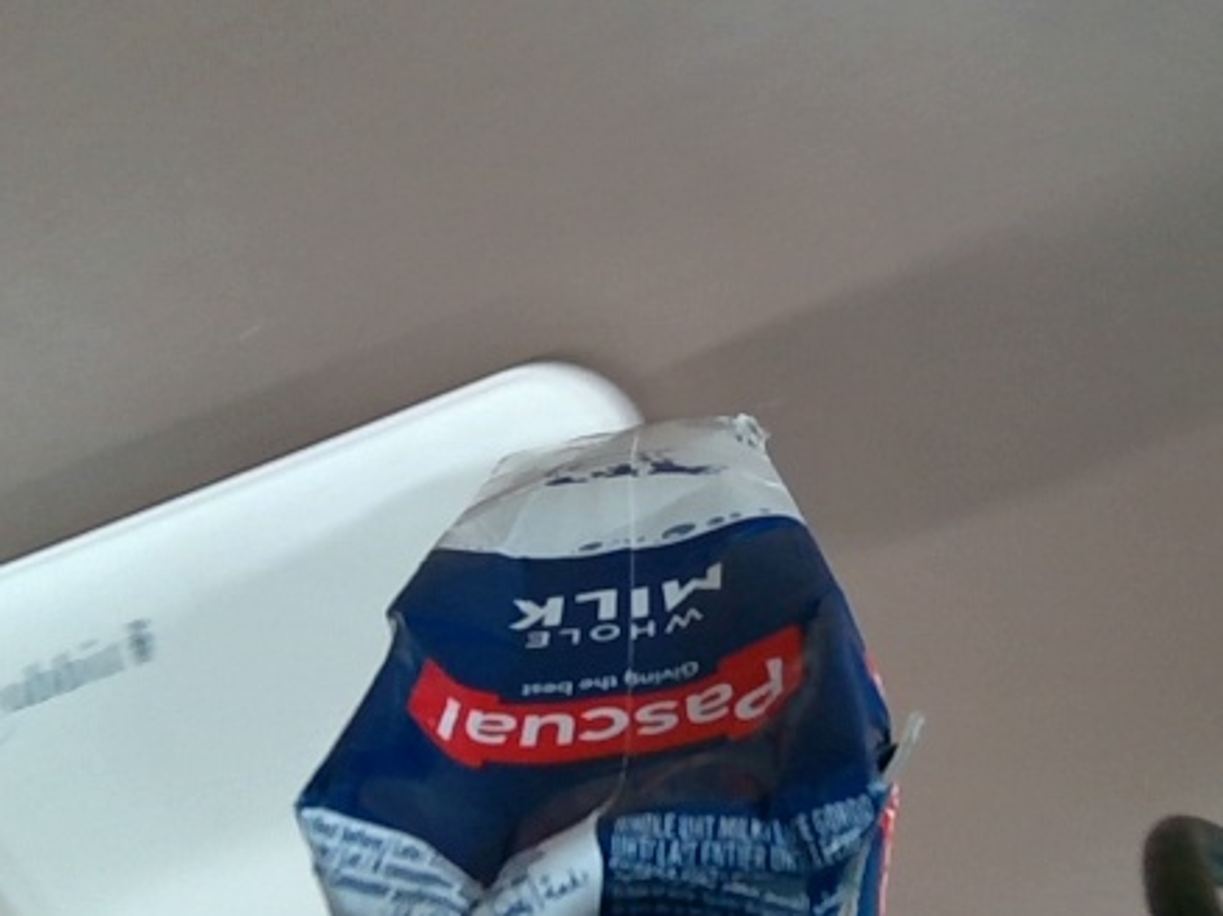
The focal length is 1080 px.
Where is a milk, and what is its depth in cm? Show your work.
Pixel: (615, 774)
Opposite edges: (326, 913), (894, 746)
Size in pixels = √((894 - 326)² + (913 - 746)²) = 592 px
Actual size ≈ 6.3 cm
Depth = focal length × actual size / size in pixels = 1080 × 6.3 / 592 = 11.5 cm
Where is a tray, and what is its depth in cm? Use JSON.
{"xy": [104, 744], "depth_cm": 38.7}
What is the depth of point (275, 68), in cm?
32.4
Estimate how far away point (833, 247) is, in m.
0.356
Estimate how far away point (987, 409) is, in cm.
38.0
